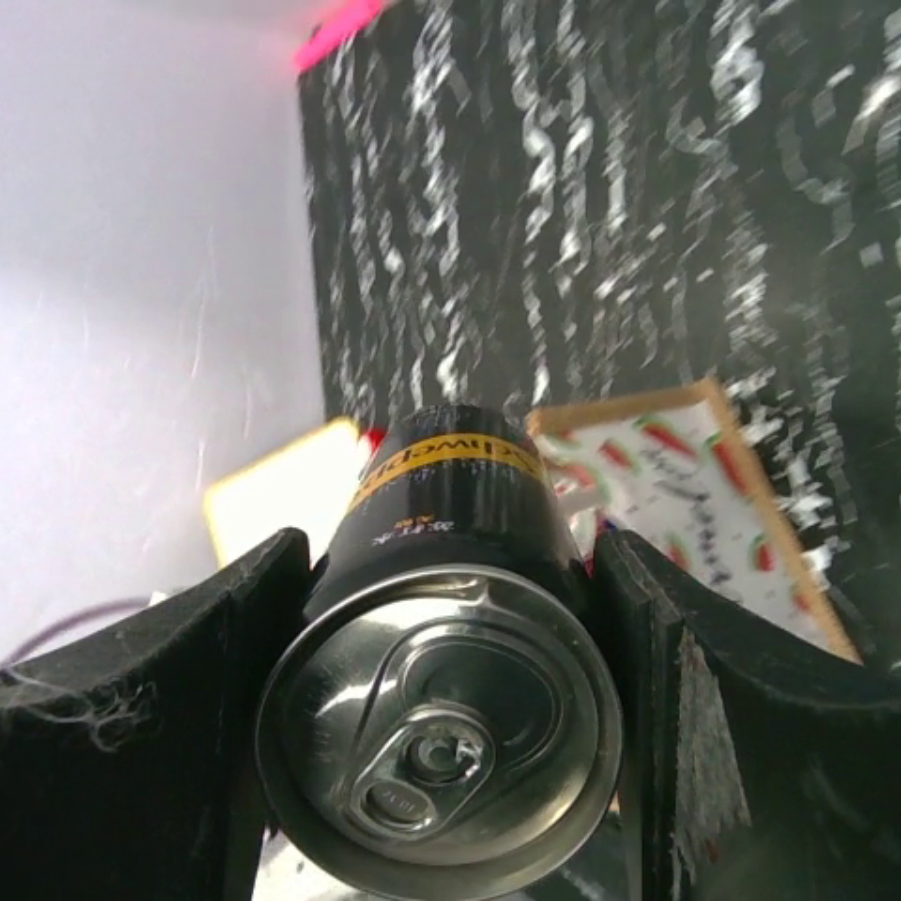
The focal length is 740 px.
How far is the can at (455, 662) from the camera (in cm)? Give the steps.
True size ≈ 4.9 cm
Edges: (309, 597), (619, 736)
Size in the image = √((619 − 309)² + (736 − 597)²) = 340 px
Distance = focal length × true size ÷ size in the image = 740 × 4.9 ÷ 340 = 10.7 cm
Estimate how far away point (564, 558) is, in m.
0.125
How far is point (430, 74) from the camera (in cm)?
64.6
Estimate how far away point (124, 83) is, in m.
0.730
